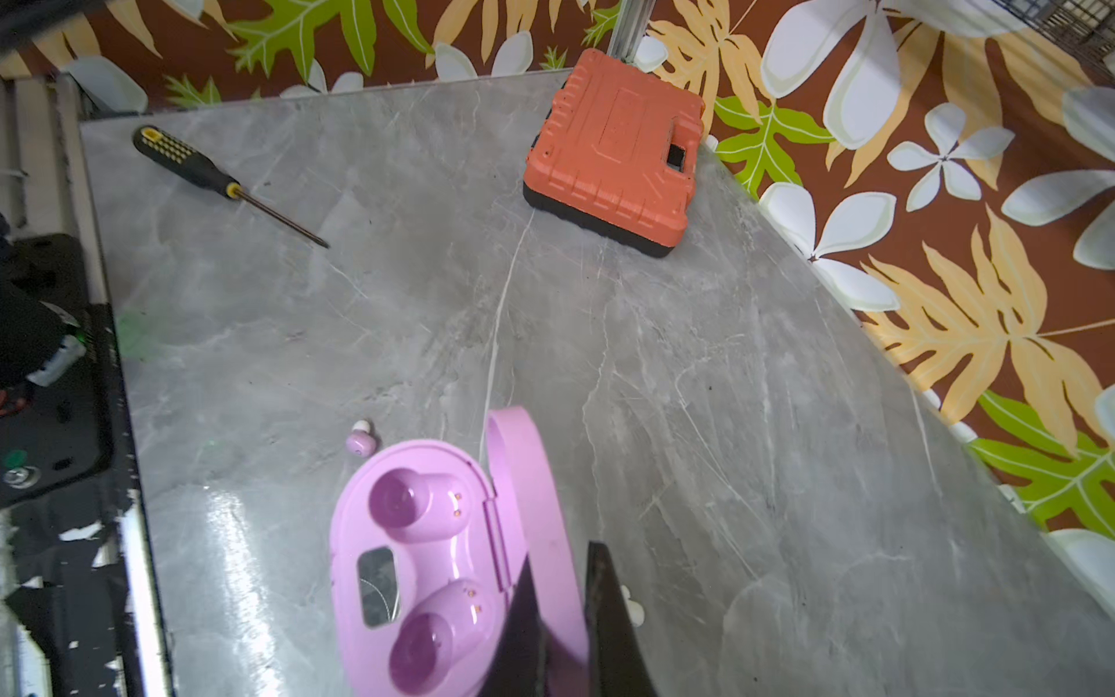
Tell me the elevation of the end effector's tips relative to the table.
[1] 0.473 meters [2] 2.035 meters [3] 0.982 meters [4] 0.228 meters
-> 4
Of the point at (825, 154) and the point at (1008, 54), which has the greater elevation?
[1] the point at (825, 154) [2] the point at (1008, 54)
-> 2
